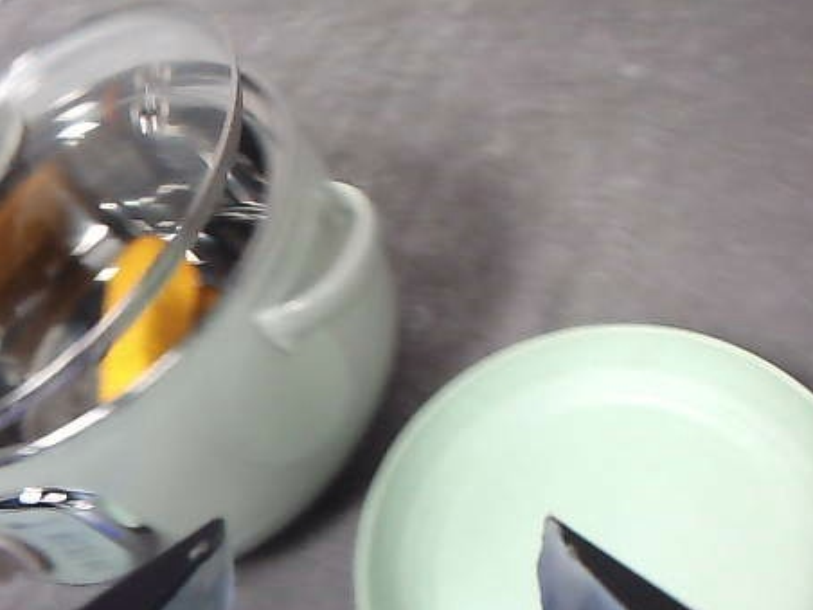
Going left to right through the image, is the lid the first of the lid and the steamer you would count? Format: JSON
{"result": "yes"}

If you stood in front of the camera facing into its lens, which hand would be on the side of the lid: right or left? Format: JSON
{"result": "right"}

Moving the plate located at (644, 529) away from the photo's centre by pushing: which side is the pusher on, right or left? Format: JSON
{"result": "left"}

